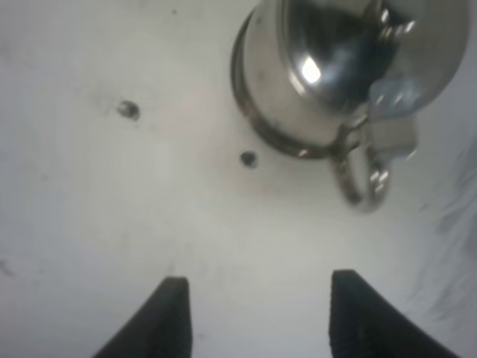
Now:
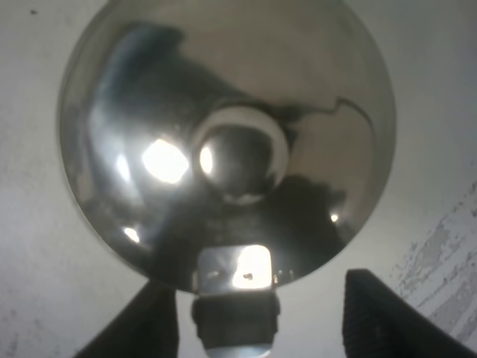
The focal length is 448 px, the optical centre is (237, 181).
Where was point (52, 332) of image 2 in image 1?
[201, 252]
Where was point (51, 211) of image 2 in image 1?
[194, 156]
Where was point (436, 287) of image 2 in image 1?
out of view
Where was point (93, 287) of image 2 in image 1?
[229, 212]
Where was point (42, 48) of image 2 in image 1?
[180, 38]
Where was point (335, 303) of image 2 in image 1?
[410, 205]
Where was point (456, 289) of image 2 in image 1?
out of view
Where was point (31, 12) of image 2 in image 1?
[171, 13]
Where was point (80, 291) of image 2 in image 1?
[220, 216]
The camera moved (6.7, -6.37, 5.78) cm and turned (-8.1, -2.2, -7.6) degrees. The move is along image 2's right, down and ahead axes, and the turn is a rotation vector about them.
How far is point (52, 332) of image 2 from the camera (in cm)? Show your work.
Same point in image 1: (201, 252)
Lens distortion: small
Without the rotation = (201, 252) rotated by (8.1, 2.2, 7.6) degrees = (214, 184)
Disparity in x = 214 - 52 = 162 px
Pixels from centre = 214 - 237 = -23 px
Depth = (focal length * move right - pixels from centre * move ahead) / disparity = (448 * 6.7 - (-23) * 5.78) / 162 = (3001.6 - (-132.94)) / 162 = 3134.54 / 162 = 19.3 cm
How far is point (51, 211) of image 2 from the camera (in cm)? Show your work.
Same point in image 1: (194, 156)
Lens distortion: small
Without the rotation = (194, 156) rotated by (8.1, 2.2, 7.6) degrees = (219, 87)
Disparity in x = 219 - 51 = 168 px
Pixels from centre = 219 - 237 = -18 px
Depth = (focal length * move right - pixels from centre * move ahead) / disparity = (448 * 6.7 - (-18) * 5.78) / 168 = (3001.6 - (-104.04)) / 168 = 3105.64 / 168 = 18.5 cm
